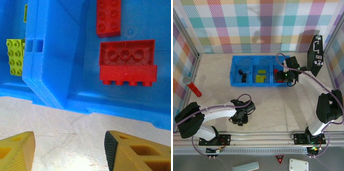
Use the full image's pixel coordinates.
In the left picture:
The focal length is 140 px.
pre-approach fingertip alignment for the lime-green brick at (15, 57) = 0.091 meters to the left / 0.012 meters up.
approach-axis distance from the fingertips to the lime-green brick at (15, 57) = 0.164 meters.
